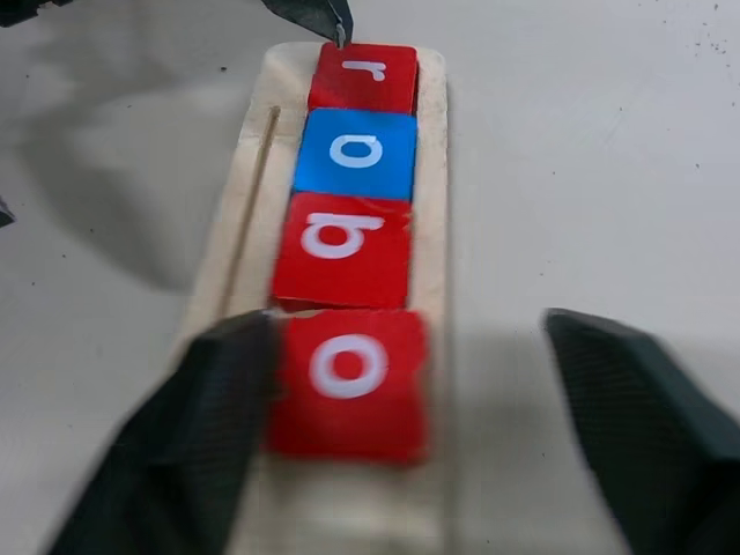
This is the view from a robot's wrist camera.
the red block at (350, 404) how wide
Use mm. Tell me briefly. roughly 27 millimeters
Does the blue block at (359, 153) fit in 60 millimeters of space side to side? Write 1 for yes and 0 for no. 1
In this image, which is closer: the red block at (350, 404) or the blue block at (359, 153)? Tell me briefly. That would be the red block.
